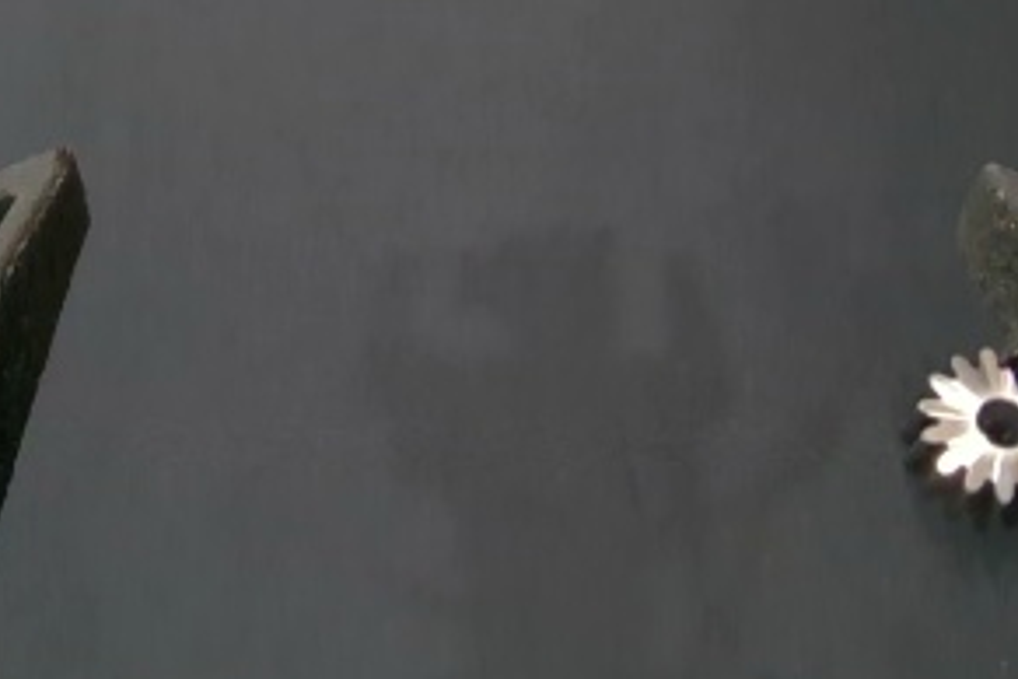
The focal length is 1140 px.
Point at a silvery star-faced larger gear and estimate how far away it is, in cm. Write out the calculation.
Location: (995, 453)
Endpoints: (952, 366), (1008, 502)
Size in pixels = sqrt((1008 - 952)^2 + (502 - 366)^2) = 147 px
True size ≈ 4.5 cm
Distance from the camera = focal length * true size / size in pixels = 1140 * 4.5 / 147 = 34.9 cm
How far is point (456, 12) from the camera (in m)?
0.51
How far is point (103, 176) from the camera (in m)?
0.50
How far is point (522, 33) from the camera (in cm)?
49.4
